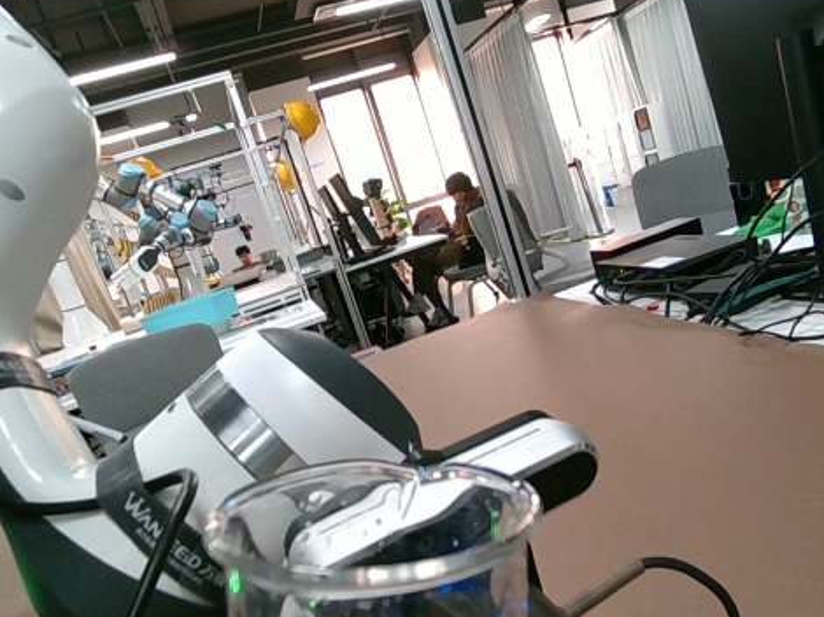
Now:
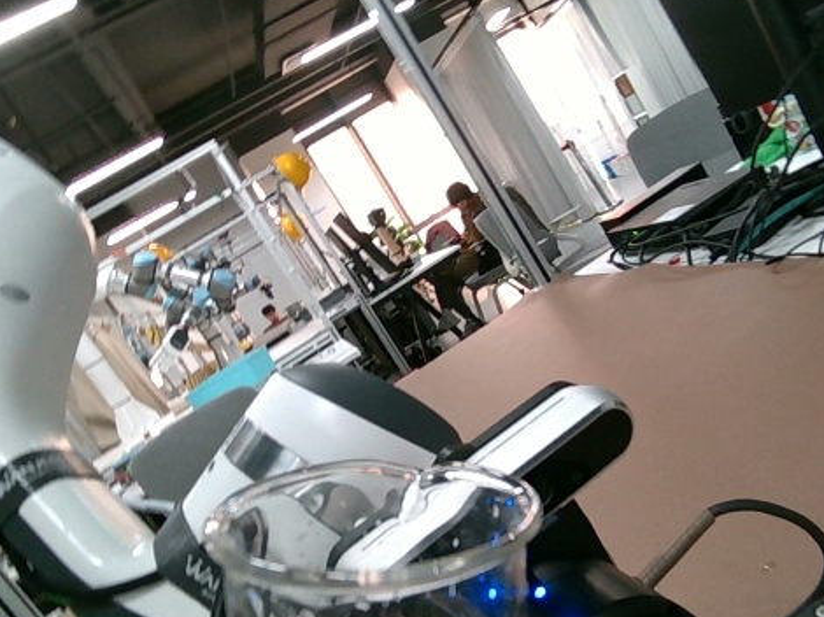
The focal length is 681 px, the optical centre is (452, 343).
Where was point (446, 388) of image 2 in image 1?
[408, 377]
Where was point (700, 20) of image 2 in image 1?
[733, 84]
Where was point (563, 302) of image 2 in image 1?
[537, 320]
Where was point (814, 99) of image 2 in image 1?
[821, 190]
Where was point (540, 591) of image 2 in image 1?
hidden
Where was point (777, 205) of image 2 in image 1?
[761, 280]
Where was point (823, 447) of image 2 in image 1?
[753, 525]
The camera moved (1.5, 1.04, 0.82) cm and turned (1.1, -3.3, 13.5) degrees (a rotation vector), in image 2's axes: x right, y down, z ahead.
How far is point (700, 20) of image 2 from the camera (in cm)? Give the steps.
Match in image 1: (733, 84)
Lens distortion: small
Without the rotation = (733, 84) rotated by (-1.1, 3.3, -13.5) degrees = (709, 29)
Disparity in x = 709 - 700 = 9 px, too small to triangulate
Estimated depth ≈ 99.3 cm
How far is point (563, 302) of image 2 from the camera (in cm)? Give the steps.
Match in image 1: (537, 320)
Lens distortion: small
Without the rotation = (537, 320) rotated by (-1.1, 3.3, -13.5) degrees = (570, 309)
Disparity in x = 570 - 563 = 7 px, too small to triangulate
Estimated depth ≈ 117.1 cm
